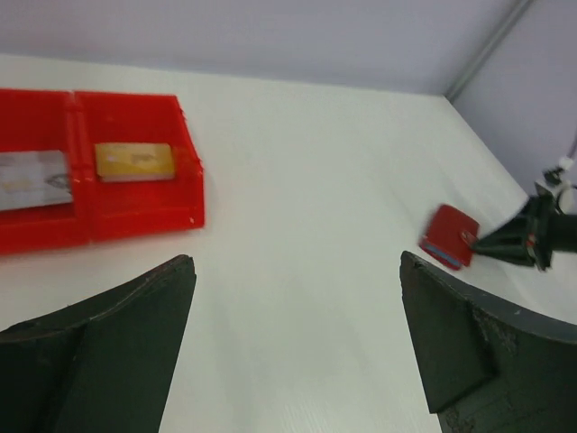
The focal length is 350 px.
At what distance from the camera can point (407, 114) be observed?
813 mm

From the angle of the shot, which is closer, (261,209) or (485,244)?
(261,209)

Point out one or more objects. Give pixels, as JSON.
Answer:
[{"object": "red plastic bins", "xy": [135, 203]}]

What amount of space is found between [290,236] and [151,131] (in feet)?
0.77

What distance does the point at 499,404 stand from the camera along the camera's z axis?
7.5cm

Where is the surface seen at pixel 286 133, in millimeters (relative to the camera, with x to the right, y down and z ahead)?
(-12, -148, 619)

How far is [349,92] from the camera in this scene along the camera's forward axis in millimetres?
783

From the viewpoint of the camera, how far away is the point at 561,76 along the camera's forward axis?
2.458 ft

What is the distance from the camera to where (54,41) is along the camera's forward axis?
0.54 metres

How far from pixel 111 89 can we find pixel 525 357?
618 mm

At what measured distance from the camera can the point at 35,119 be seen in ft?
1.33

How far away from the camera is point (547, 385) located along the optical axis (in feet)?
0.20

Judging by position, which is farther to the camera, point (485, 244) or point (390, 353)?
point (485, 244)

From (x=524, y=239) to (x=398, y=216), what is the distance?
18.0 cm

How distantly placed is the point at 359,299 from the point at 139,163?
0.33 m

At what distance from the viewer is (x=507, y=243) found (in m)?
0.53

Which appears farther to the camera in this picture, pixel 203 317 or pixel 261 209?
pixel 261 209

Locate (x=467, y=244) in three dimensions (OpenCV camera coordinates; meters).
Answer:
(0.281, 0.045, 0.564)
